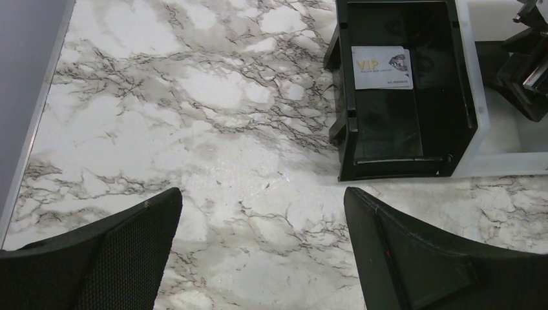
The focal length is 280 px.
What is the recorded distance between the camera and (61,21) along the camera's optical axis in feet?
1.149

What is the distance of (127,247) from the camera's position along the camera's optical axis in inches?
3.66

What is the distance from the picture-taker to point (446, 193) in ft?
1.052

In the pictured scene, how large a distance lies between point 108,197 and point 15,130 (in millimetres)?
140

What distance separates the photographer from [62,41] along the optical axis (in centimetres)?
34.3

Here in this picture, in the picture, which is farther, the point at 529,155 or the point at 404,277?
the point at 529,155

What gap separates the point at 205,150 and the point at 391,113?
0.224 meters

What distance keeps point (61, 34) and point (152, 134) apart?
177mm

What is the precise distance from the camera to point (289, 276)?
0.985 ft

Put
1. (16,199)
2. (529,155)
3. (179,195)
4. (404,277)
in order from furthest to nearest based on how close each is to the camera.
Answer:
(16,199)
(529,155)
(179,195)
(404,277)

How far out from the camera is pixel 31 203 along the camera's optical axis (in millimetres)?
307

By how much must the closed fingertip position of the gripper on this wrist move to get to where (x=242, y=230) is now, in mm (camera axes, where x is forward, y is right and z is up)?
(159, -30, -60)

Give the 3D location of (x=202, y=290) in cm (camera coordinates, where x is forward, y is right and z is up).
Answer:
(29.6, -7.9, -14.0)

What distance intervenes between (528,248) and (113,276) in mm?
408

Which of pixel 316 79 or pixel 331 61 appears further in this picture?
pixel 316 79

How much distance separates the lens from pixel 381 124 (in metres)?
0.331

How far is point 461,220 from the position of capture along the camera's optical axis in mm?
315

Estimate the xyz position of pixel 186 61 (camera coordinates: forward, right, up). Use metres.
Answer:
(0.342, -0.111, 0.119)

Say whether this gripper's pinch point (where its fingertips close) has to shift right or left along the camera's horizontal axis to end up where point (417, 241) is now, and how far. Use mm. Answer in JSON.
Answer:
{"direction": "right", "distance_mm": 46}

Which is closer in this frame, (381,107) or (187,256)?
(187,256)

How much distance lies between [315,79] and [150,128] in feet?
0.674

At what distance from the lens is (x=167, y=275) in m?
0.297

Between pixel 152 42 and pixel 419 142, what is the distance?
0.347 metres

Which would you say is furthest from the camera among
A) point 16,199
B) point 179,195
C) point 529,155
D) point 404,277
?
point 16,199

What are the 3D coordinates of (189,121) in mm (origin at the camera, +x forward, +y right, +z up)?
(328, -102, 44)

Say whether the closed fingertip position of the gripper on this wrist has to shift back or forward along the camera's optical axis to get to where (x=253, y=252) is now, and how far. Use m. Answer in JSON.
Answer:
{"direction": "forward", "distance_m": 0.155}

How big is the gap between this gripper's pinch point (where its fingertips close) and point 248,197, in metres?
0.169
